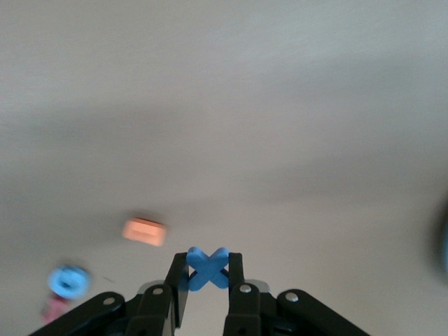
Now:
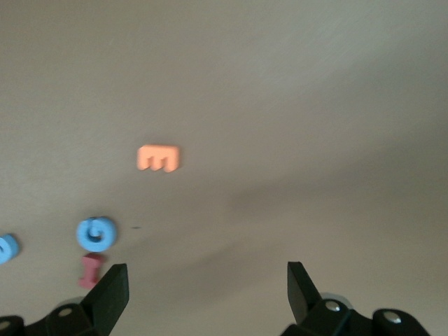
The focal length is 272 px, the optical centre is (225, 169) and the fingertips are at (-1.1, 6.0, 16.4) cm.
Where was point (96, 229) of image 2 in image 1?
[70, 278]
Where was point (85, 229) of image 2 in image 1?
[59, 277]
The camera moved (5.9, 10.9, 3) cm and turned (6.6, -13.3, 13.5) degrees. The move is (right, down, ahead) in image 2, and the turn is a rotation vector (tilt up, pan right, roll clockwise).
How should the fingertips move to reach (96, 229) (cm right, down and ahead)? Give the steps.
In image 1: (70, 278)
Lens distortion: small
With the camera's turn undone = (70, 278) rotated by (-6.6, 13.3, -13.5) degrees = (169, 330)
Parallax in y = 330 - 229 = 101 px
Pixels from centre = 330 - 169 = 161 px
Depth = (focal length * move down - pixels from centre * move ahead) / parallax = (272 * 10.9 - 161 * 3) / 101 = (2964.8 - 483) / 101 = 2481.8 / 101 = 24.6 cm
Right of the camera ~ -11.8 cm
Down from the camera ~ 5.5 cm
Offset = (right, down, depth) - fingertips = (-11.8, 5.5, 24.6) - (-1.1, 6.0, 16.4) = (-10.7, -0.5, 8.2) cm
Between the fingers? no
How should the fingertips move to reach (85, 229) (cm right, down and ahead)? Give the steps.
In image 1: (59, 277)
Lens distortion: small
With the camera's turn undone = (59, 277) rotated by (-6.6, 13.3, -13.5) degrees = (160, 330)
Parallax in y = 330 - 229 = 101 px
Pixels from centre = 330 - 169 = 161 px
Depth = (focal length * move down - pixels from centre * move ahead) / parallax = (272 * 10.9 - 161 * 3) / 101 = (2964.8 - 483) / 101 = 2481.8 / 101 = 24.6 cm
Right of the camera ~ -12.8 cm
Down from the camera ~ 5.6 cm
Offset = (right, down, depth) - fingertips = (-12.8, 5.6, 24.6) - (-1.1, 6.0, 16.4) = (-11.7, -0.4, 8.2) cm
Between the fingers? no
